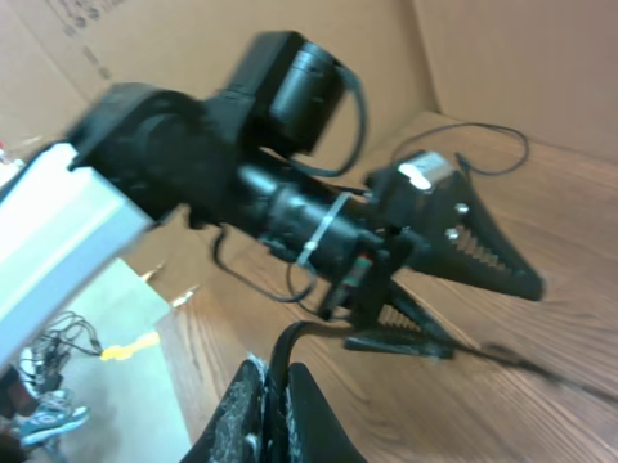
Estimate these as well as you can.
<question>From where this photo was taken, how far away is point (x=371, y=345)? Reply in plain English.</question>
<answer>I'd say 29.9 centimeters.</answer>
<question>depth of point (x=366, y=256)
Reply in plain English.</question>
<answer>23.9 centimeters or so.</answer>
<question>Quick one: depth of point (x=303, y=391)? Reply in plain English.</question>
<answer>Maybe 7.8 centimeters.</answer>
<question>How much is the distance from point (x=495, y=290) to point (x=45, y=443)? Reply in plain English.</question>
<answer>They're about 222.2 centimeters apart.</answer>
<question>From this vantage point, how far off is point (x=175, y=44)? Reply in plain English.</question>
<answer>Roughly 76.0 centimeters.</answer>
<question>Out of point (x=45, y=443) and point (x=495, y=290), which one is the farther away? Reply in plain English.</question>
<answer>Point (x=45, y=443).</answer>
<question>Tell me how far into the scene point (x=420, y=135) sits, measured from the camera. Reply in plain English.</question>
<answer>Approximately 96.4 centimeters.</answer>
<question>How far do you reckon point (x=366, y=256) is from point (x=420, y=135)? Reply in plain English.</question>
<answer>I'd say 79.1 centimeters.</answer>
